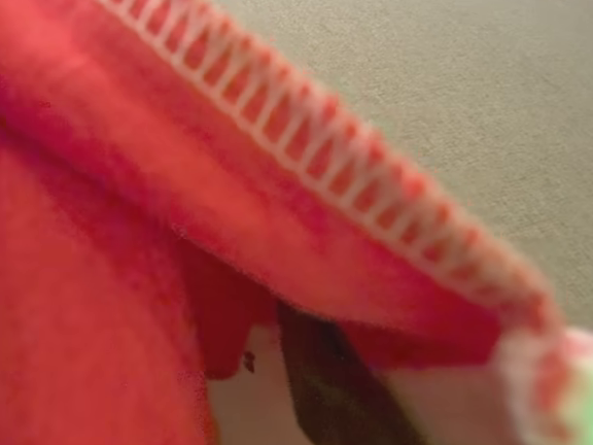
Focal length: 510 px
Q1. What's the distance from my viewpoint to pixel (491, 139)?
A1. I'd say 13.1 in.

Q2. Compared with pixel (456, 107), is pixel (474, 194) farther from the camera? Return a boolean.
A2. false

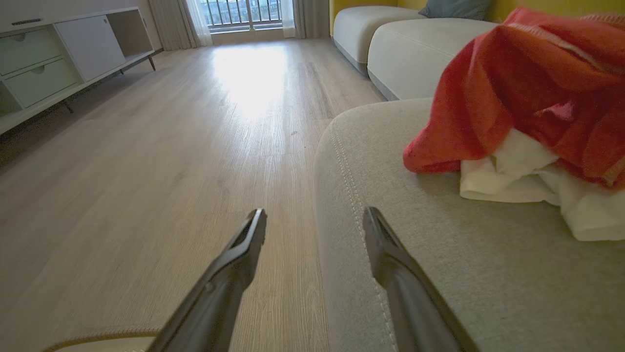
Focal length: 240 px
Q3. What's the distance from my viewpoint to pixel (59, 27)?
A3. I'd say 47.5 in.

Q4. Compared with pixel (505, 340), is pixel (262, 57) farther from the camera? Return a boolean.
A4. true

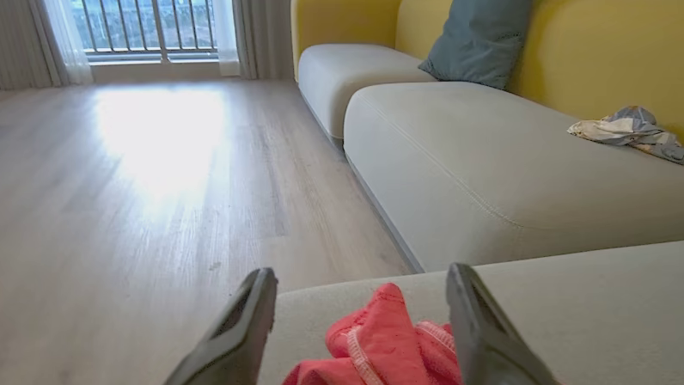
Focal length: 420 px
Q5. What's the distance from my viewpoint to pixel (405, 111)?
A5. I'd say 47.6 in.

Q6. Compared with pixel (545, 58), is pixel (308, 285) farther from the camera? Return a boolean.
A6. false

